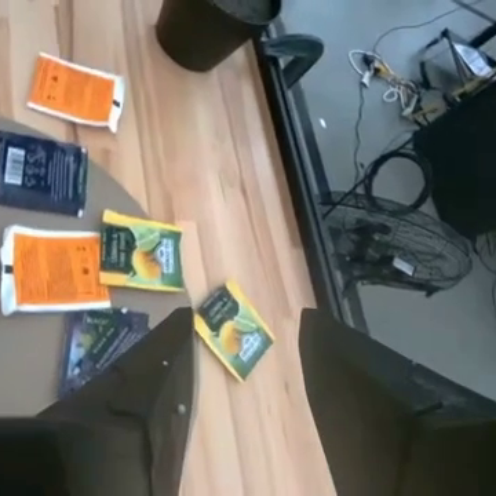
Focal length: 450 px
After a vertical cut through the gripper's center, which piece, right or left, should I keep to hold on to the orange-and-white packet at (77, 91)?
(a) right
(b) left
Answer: (b) left
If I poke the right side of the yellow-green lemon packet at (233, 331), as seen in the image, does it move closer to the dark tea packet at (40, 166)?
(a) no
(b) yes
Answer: (b) yes
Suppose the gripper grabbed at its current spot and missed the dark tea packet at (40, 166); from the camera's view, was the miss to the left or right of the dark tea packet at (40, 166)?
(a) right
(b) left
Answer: (a) right
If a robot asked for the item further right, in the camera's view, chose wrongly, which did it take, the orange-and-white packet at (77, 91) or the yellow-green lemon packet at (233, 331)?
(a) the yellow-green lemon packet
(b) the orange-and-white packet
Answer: (b) the orange-and-white packet
